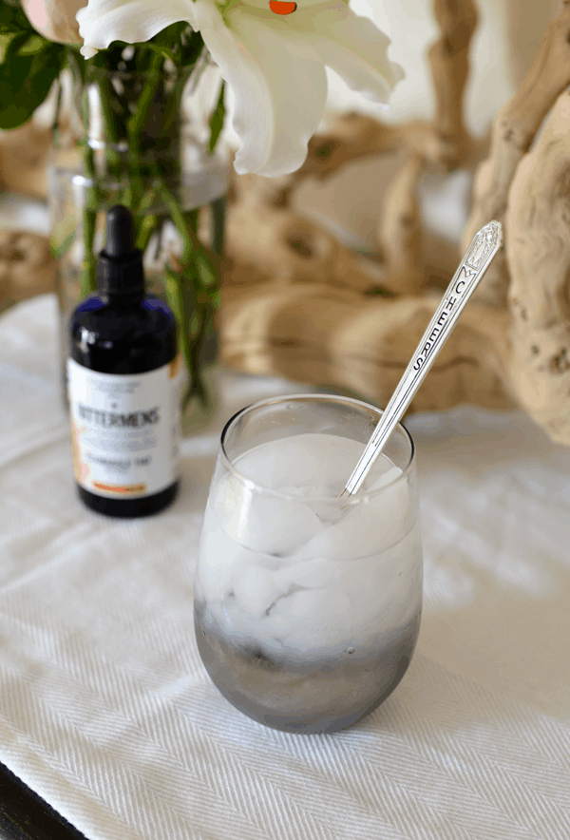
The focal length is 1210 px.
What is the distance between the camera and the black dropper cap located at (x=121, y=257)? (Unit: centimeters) 59.4 cm
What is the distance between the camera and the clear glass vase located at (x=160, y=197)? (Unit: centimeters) 64.6 cm
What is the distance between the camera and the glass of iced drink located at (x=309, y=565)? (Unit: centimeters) 47.0 cm
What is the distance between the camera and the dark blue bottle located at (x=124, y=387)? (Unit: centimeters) 60.5 cm
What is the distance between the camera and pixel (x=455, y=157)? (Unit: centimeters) 83.7 cm
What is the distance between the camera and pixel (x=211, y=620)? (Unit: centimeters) 50.3 cm
